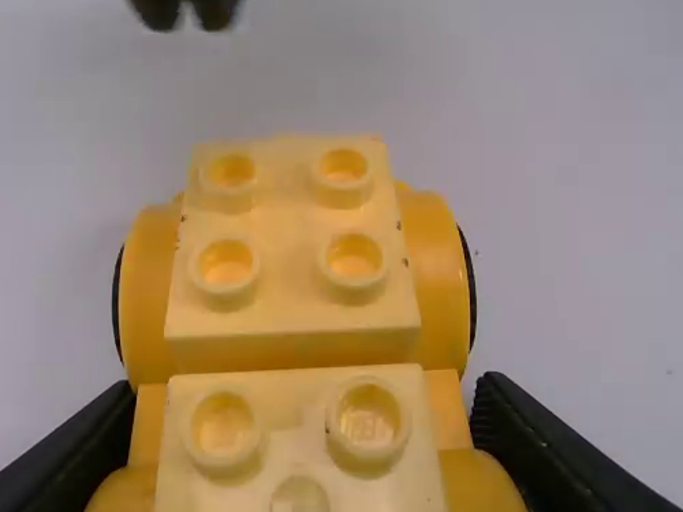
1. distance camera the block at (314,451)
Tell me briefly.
About 6.3 cm.
